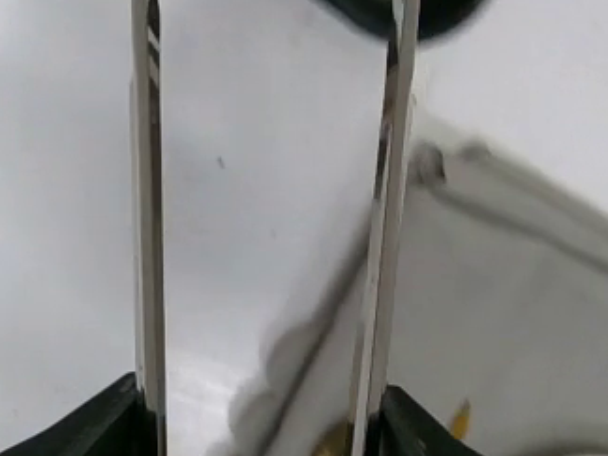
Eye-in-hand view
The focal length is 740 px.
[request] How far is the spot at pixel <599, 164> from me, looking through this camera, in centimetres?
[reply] Around 38 centimetres.
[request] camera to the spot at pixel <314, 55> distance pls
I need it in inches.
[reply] Around 12 inches.
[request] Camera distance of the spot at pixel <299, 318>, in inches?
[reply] Around 14 inches.
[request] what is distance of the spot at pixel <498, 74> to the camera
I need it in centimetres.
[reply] Around 34 centimetres.
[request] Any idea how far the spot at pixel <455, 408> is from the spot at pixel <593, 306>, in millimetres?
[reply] Around 90 millimetres.
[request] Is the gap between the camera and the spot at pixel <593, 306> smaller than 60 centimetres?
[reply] Yes.
